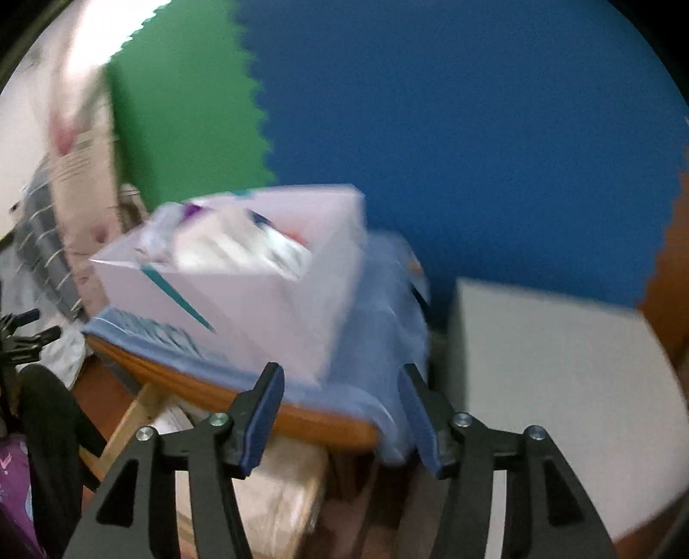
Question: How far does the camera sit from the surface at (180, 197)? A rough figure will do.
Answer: 64 cm

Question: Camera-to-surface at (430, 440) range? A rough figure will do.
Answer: 7 cm

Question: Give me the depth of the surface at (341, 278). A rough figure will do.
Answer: 27 cm

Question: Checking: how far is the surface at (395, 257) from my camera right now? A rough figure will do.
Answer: 41 cm

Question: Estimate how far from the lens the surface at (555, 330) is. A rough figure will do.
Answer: 29 cm

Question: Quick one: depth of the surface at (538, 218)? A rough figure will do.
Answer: 39 cm

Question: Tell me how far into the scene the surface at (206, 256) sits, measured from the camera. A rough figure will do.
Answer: 20 cm

